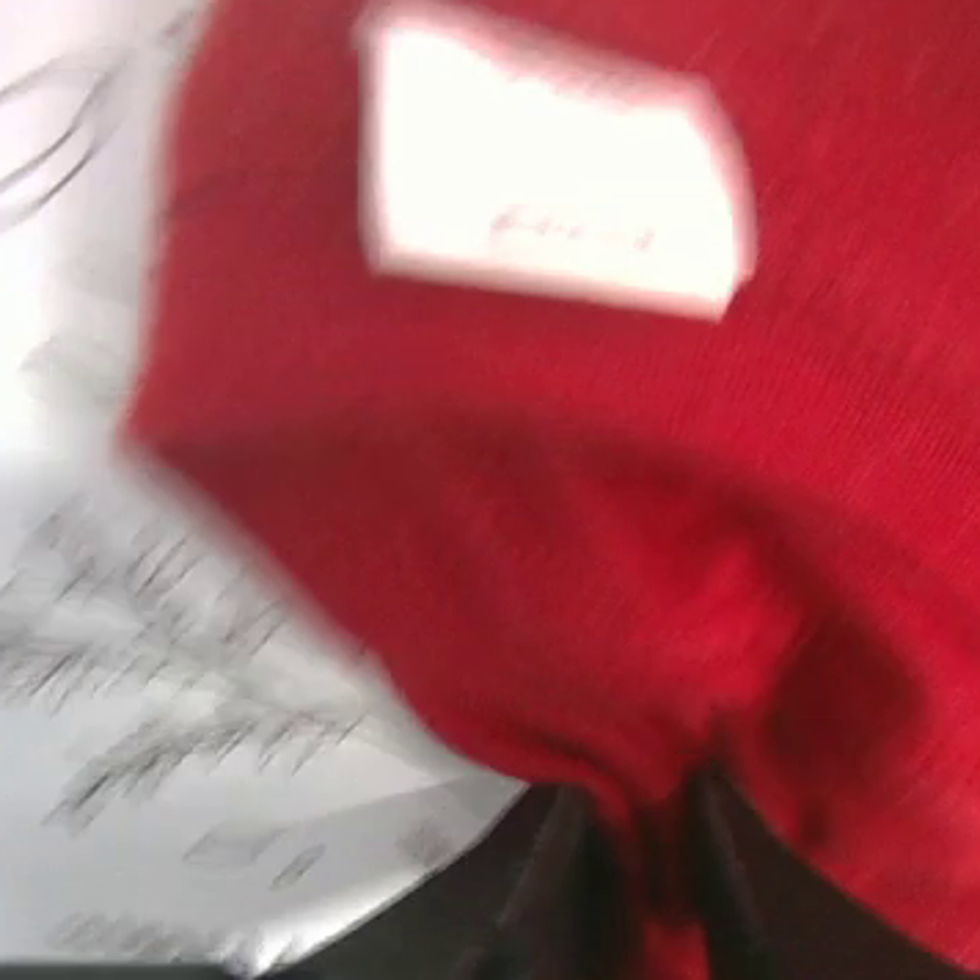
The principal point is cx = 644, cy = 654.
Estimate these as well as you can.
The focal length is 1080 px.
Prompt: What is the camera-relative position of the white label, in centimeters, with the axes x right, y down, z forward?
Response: (-1.0, -4.6, 10.2)

